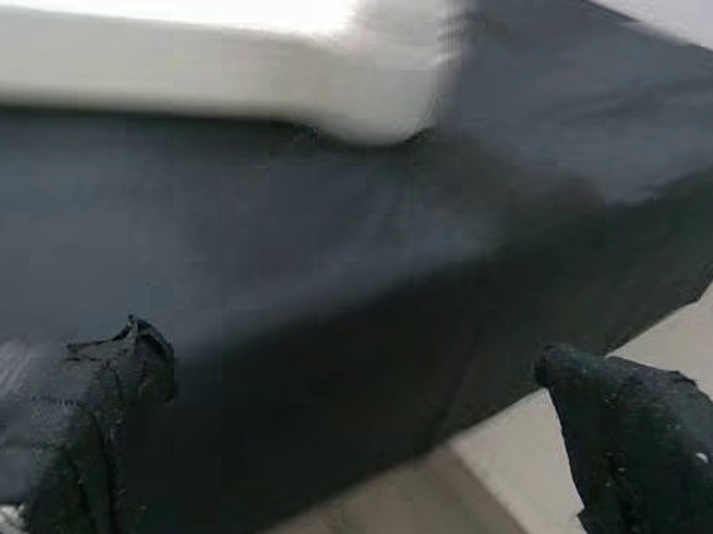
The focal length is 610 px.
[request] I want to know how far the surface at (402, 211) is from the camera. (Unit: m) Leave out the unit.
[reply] 0.239
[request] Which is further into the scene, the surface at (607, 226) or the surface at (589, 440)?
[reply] surface at (607, 226)
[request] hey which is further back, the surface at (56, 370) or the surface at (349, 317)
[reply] surface at (349, 317)
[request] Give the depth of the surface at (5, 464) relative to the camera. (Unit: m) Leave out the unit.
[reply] 0.064
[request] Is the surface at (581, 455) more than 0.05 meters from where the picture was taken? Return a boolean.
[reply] true
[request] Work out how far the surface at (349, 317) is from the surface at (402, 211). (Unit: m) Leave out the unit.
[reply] 0.058
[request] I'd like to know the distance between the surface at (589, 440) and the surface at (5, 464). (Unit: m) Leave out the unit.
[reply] 0.078
